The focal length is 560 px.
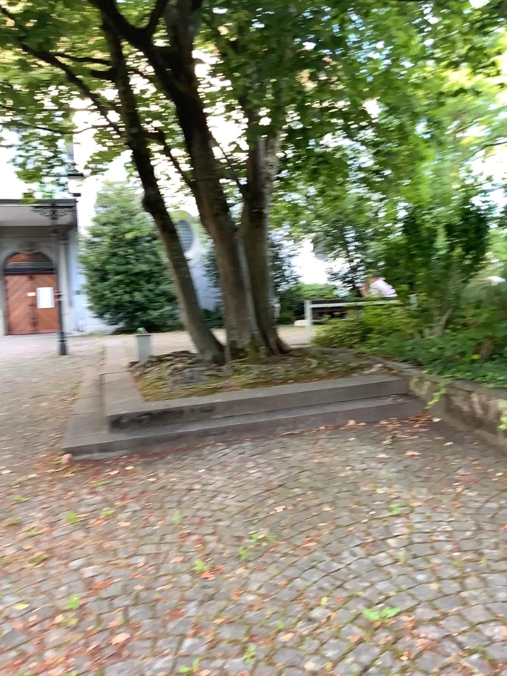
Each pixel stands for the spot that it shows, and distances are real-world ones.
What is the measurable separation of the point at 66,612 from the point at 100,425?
2668 mm

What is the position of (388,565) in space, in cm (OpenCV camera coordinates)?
(59, 103, 245)

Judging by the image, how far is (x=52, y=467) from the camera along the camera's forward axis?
4137 millimetres

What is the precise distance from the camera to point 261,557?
8.61 feet

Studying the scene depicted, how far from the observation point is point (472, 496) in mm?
3123

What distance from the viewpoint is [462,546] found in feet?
8.43

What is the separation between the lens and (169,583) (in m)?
2.45

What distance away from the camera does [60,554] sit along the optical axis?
9.12 ft

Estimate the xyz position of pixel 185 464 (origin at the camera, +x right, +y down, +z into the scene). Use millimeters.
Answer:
(-492, 978, 4090)

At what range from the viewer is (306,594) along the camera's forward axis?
7.50ft

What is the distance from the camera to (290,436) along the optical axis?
15.2 ft

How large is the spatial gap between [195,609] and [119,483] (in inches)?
65.2

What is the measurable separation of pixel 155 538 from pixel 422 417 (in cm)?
272

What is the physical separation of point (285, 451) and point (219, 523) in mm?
1287

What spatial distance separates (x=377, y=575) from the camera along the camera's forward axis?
2373 mm

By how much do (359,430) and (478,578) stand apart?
2298 mm

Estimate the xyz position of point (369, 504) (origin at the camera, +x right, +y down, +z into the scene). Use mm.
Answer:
(654, 968, 3127)
